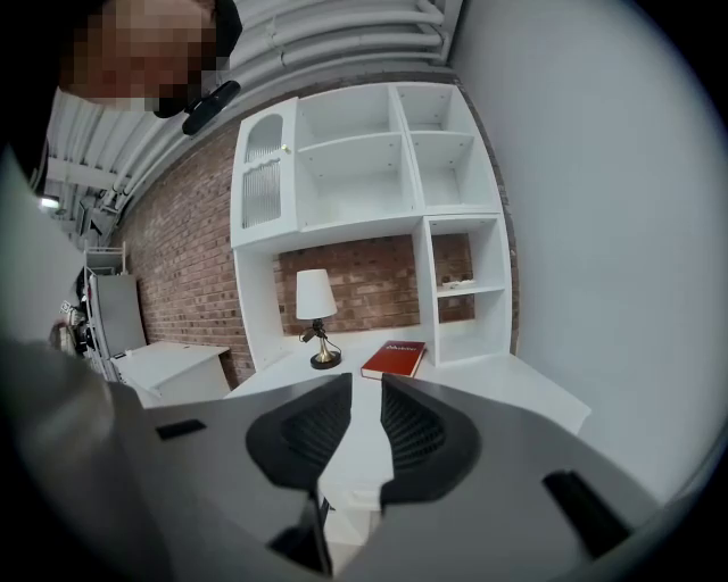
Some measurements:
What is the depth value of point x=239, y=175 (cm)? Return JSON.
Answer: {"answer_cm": 52.7}
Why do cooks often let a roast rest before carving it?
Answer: Resting helps the meat hold on to more of its juices when it's sliced.
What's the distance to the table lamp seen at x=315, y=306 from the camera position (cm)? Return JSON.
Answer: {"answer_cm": 59.6}
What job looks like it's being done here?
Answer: A gripper is facing a desk with a lamp and a book, perhaps about to handle something on it, though the exact task isn't clear.
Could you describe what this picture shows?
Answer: A wide-angle view past a gripper's black-tipped jaws shows a white desk with shelves against a brick wall, holding a lamp and a red book.
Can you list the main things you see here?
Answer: Lamp, red book, white desk with shelves, brick wall, gripper
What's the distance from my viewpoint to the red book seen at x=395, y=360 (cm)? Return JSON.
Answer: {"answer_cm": 57.3}
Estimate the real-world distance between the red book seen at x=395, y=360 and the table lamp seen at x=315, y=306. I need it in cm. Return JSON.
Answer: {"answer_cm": 34.2}
